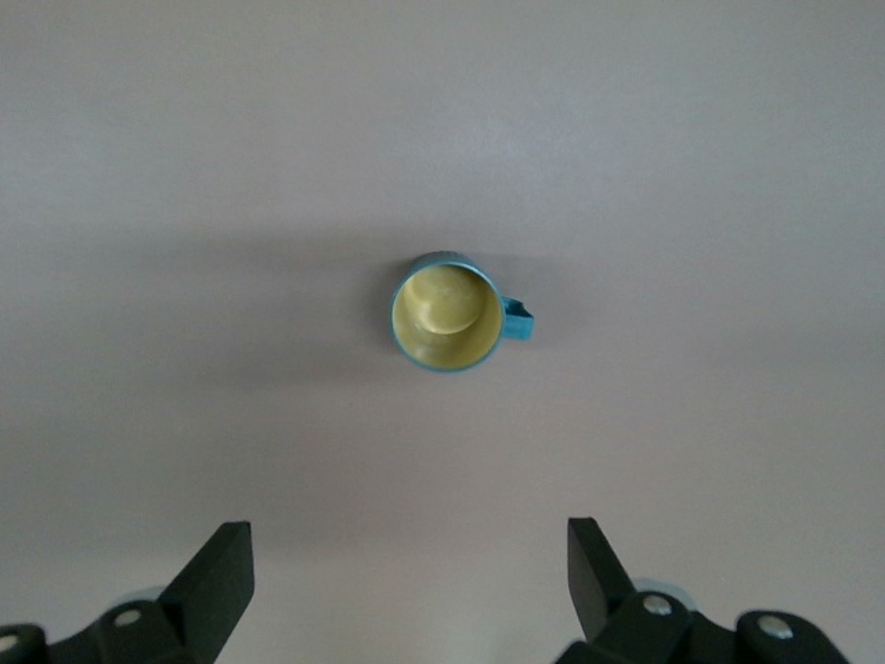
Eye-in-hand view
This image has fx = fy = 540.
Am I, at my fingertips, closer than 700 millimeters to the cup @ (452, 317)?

yes

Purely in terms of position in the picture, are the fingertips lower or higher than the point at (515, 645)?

higher

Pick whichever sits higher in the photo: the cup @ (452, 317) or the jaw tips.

the cup @ (452, 317)

